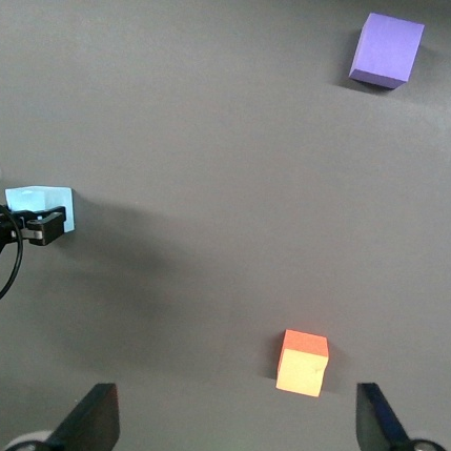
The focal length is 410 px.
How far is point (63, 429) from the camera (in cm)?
11.9
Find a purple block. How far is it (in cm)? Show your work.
Pixel: (387, 50)
Opposite edges: (358, 43), (415, 59)
Size in the image = sqrt((415 - 358)^2 + (59 - 43)^2) = 59 px
Physical size ≈ 6.5 cm
Depth = focal length * physical size / size in the image = 410 * 6.5 / 59 = 45.2 cm
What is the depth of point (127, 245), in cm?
59.6
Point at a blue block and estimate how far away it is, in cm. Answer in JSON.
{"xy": [38, 205], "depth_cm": 53.4}
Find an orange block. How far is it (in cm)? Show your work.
Pixel: (302, 363)
Opposite edges: (296, 392), (309, 333)
Size in the image = sqrt((309 - 296)^2 + (392 - 333)^2) = 60 px
Physical size ≈ 8.4 cm
Depth = focal length * physical size / size in the image = 410 * 8.4 / 60 = 57.4 cm
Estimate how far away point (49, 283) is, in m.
0.623
